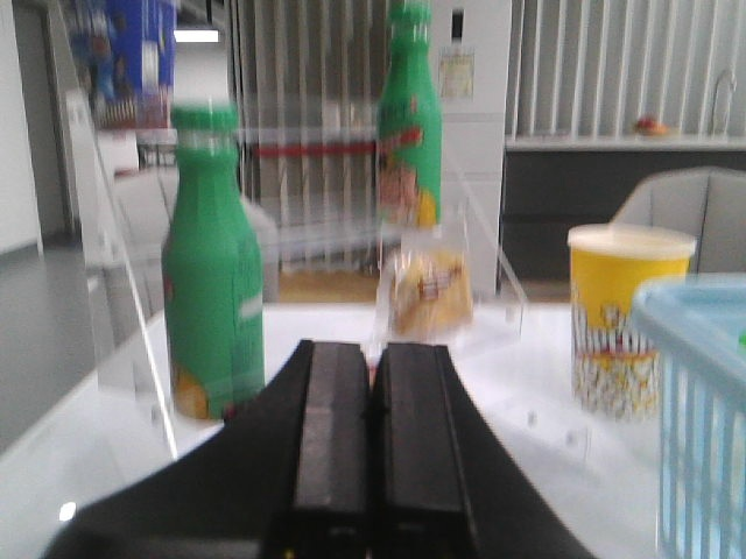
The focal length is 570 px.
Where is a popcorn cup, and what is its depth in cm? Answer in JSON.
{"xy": [612, 256], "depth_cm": 55.4}
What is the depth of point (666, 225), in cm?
167.6
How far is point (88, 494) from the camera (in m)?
0.473
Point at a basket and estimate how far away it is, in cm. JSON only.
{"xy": [695, 492], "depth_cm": 35.0}
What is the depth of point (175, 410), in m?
0.388
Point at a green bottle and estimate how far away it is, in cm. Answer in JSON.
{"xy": [211, 249], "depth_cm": 37.0}
